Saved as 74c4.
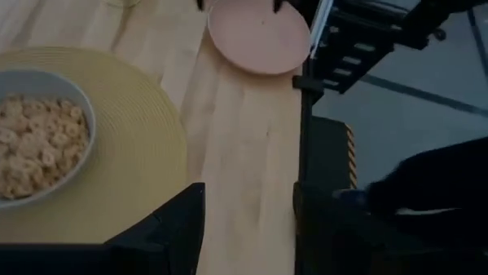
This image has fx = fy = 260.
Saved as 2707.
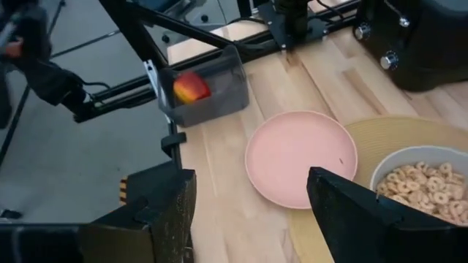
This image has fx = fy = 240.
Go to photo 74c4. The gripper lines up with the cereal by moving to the left.
